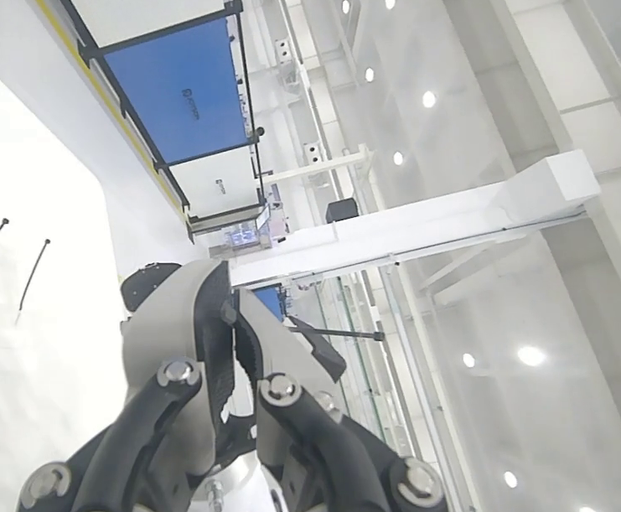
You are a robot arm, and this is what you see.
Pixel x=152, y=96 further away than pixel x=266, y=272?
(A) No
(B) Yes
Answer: (A) No
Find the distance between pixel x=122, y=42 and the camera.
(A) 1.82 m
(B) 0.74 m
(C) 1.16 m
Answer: (A) 1.82 m
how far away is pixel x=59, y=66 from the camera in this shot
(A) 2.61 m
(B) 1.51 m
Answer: (B) 1.51 m
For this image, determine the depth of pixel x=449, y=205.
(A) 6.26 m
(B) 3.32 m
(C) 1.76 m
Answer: (B) 3.32 m
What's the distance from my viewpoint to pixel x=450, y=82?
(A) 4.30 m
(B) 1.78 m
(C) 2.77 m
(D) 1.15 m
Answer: (A) 4.30 m
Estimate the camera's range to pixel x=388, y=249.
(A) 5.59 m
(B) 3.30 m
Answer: (B) 3.30 m
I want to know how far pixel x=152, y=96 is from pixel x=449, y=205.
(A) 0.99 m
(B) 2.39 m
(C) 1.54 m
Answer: (B) 2.39 m
